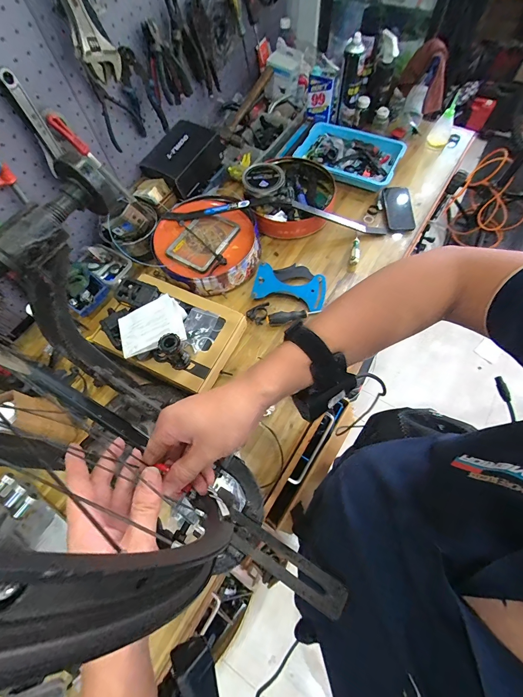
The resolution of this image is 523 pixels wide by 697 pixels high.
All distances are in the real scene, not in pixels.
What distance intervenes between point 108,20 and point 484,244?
88.80 inches

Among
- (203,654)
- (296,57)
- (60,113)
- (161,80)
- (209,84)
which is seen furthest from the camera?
(296,57)

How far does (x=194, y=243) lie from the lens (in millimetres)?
834

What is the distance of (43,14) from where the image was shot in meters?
0.575

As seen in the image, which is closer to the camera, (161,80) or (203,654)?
(203,654)

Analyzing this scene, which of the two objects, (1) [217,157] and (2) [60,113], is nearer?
(2) [60,113]

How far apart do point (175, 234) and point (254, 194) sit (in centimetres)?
25.7

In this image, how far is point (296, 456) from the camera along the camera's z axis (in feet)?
2.234

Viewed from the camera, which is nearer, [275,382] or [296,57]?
[275,382]

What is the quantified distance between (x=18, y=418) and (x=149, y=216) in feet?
1.950

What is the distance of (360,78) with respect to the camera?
0.971 m

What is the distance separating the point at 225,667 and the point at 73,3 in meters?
1.923

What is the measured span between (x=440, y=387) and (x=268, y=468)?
1137 mm

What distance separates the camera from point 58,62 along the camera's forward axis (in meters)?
0.629

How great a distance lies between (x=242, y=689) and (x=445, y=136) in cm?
211.9

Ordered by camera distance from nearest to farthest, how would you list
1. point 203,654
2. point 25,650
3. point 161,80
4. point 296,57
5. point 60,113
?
point 25,650 < point 203,654 < point 60,113 < point 161,80 < point 296,57

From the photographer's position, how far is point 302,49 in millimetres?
1114

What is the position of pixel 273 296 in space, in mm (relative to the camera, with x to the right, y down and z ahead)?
(31, -141, 840)

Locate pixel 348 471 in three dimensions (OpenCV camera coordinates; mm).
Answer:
(110, 155, 389)

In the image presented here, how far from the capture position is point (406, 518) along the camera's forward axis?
10.22 inches

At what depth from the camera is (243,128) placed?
1058 mm

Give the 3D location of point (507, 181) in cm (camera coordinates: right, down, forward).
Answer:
(156.6, -106.0, 196.5)

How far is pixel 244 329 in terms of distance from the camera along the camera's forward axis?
2.562 feet
